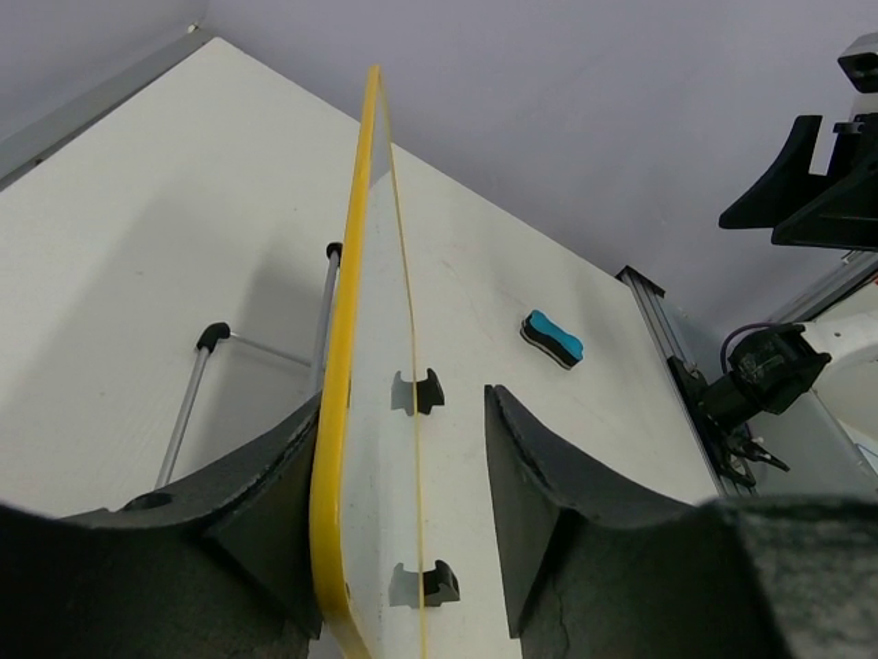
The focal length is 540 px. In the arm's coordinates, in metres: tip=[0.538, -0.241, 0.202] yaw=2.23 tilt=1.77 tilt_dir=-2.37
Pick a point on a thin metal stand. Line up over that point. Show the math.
Thin metal stand: at (192, 391)
Spot straight below the gripper: (221, 638)
Error right in the picture: about -0.060 m
Error up in the picture: about 0.123 m
Picture right, in the arm's axes = (cos(yaw), sin(yaw)) = (cos(2.23), sin(2.23)) = (-0.612, 0.790)
Picture up, in the arm's axes = (-sin(yaw), cos(yaw)) = (-0.790, -0.612)
Move = error right * picture right + error up * picture up = -0.060 * (-0.612, 0.790) + 0.123 * (-0.790, -0.612) = (-0.060, -0.123) m
Goal = tip + move = (0.538, -0.241) + (-0.060, -0.123) = (0.478, -0.364) m
Length of the move = sqrt((-0.060)^2 + (-0.123)^2) = 0.137 m
Lined up before the move (within 0.02 m)? 0.137 >= 0.02, so no
